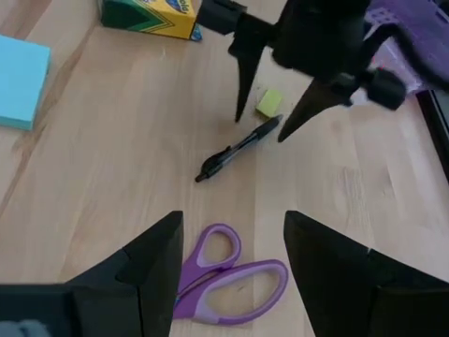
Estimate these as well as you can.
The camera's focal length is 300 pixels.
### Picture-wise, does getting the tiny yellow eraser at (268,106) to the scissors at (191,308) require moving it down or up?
down

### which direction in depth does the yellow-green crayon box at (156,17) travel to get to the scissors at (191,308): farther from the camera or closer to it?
closer

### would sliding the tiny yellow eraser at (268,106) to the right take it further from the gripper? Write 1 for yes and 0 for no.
1

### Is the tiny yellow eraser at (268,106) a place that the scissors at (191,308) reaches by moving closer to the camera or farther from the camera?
farther

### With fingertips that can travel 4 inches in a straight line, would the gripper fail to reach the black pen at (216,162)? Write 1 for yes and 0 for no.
1

